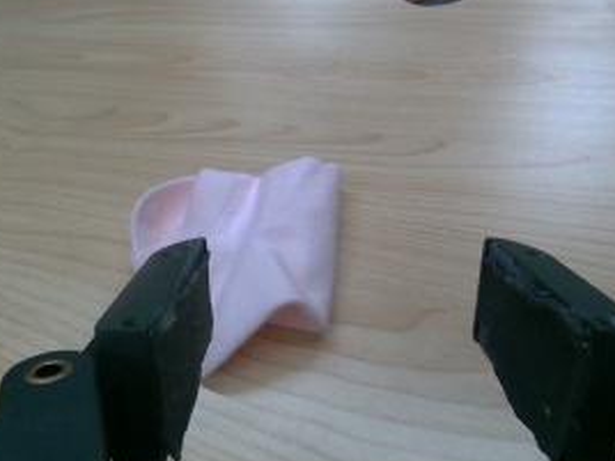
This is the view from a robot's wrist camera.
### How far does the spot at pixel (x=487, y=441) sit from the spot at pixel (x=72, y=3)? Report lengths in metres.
0.49 meters.

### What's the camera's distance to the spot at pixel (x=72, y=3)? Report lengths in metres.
0.46 meters.

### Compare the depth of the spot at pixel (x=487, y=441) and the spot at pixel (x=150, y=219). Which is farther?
The spot at pixel (x=150, y=219).

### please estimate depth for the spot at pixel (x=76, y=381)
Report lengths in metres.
0.06 meters.

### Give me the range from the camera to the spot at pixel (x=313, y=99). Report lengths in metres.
0.29 meters.

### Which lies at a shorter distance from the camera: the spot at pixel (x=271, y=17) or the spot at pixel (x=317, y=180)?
The spot at pixel (x=317, y=180).

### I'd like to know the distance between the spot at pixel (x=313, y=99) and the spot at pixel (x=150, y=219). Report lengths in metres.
0.12 meters.

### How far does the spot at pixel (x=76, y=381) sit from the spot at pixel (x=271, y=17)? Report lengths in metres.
0.36 meters.

